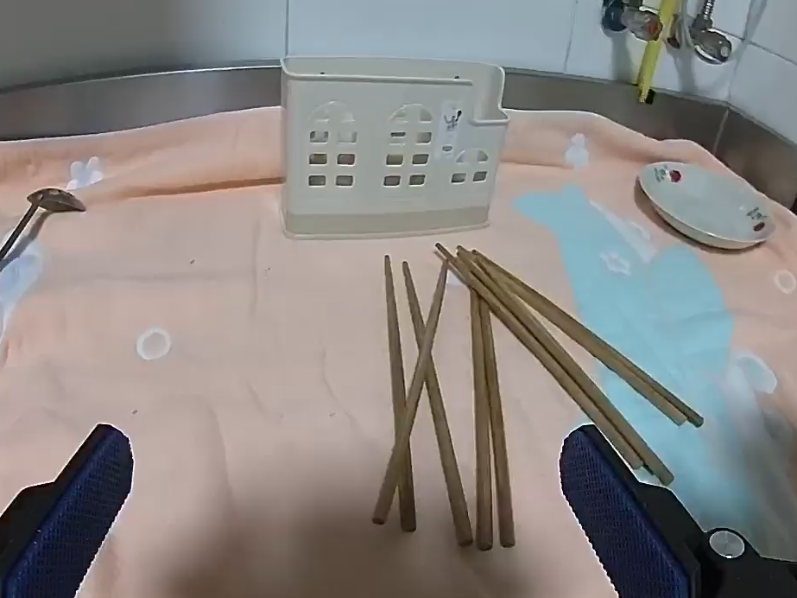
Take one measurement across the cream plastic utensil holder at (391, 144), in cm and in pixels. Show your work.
Actual size ~ 15.3 cm
Edge pixels: (395, 59), (395, 234)
Apparent size = 234 - 59 = 175 px
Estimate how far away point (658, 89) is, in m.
0.586
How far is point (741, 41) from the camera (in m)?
0.561
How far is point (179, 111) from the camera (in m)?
0.486
